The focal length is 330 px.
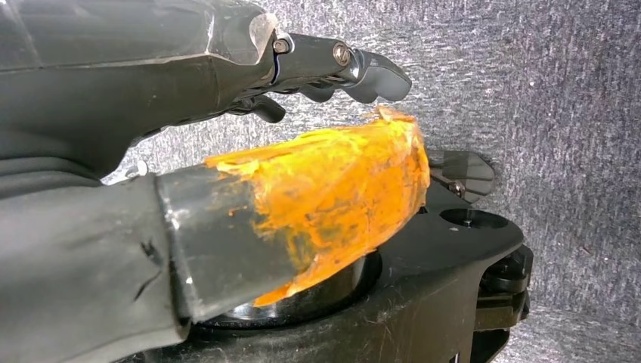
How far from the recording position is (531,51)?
0.475 m

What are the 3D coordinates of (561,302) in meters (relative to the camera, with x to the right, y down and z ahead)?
(0.400, 0.198, 0.538)

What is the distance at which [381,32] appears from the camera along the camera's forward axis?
1.874 feet

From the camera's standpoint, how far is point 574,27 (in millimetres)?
446

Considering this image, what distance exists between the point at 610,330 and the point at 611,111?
346 mm

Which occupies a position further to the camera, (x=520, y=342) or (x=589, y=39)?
(x=520, y=342)

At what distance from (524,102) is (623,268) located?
289mm

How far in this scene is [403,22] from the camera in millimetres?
549

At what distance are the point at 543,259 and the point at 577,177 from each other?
0.145m

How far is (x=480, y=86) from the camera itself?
51.9 centimetres

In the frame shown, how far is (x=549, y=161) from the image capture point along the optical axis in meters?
0.498

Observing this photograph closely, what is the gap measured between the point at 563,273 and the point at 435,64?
0.403 m

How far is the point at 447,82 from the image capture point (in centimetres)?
54.1

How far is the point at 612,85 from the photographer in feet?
1.449

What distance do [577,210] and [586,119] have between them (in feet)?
0.455

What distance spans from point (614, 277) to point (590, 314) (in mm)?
75

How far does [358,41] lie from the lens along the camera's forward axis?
1.945ft

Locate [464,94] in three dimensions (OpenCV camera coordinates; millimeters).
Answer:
(235, -147, 533)

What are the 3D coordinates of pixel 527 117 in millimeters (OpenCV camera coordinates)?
(317, -103, 498)
